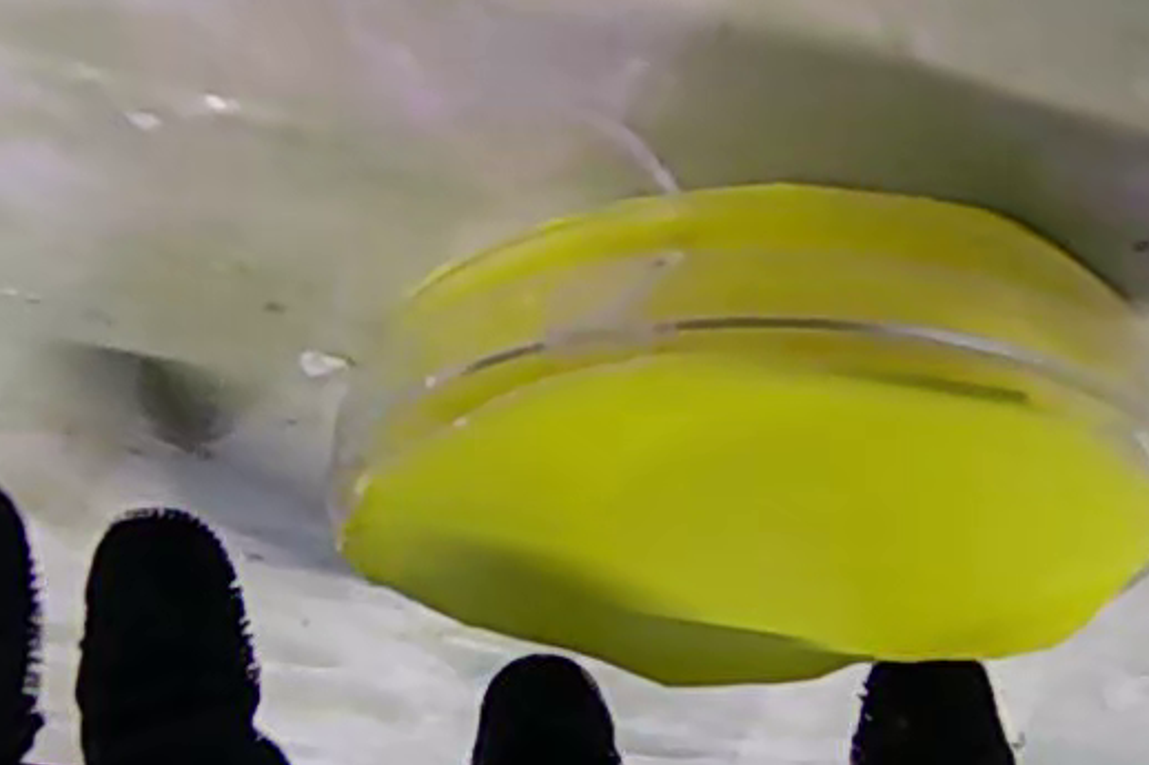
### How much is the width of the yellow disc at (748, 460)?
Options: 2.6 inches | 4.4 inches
2.6 inches

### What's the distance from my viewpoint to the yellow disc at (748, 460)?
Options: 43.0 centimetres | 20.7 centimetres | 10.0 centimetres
10.0 centimetres

